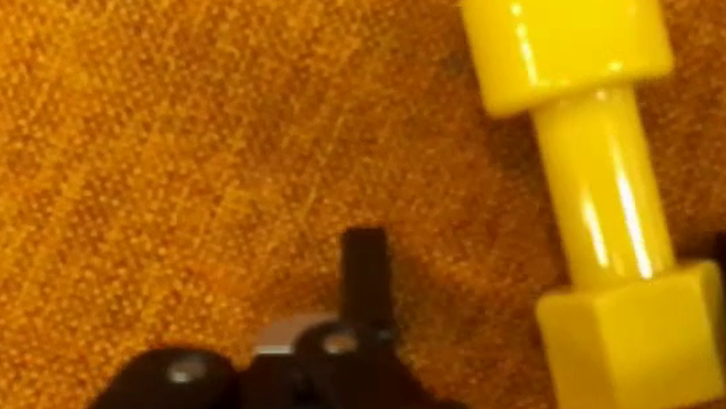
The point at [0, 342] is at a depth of 16 centimetres.
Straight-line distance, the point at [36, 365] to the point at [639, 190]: 10 centimetres.
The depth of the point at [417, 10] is 17 centimetres.
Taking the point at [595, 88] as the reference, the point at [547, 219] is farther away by 2 centimetres.
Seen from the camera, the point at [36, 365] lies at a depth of 16 centimetres.
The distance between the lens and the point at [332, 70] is 16 centimetres.
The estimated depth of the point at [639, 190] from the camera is 14 centimetres.
